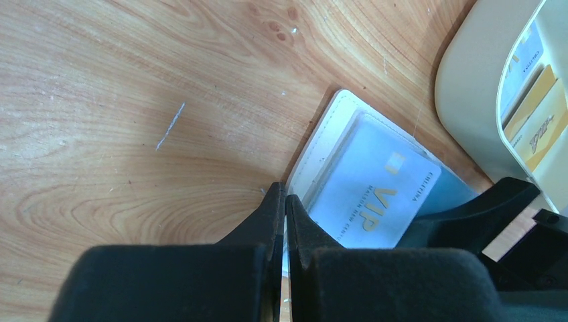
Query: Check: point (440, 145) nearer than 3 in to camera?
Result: no
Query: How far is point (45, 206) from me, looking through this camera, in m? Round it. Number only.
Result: 0.11
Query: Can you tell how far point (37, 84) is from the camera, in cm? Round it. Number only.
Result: 10
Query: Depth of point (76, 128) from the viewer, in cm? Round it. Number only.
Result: 11
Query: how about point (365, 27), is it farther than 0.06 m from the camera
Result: yes
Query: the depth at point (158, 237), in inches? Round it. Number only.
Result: 5
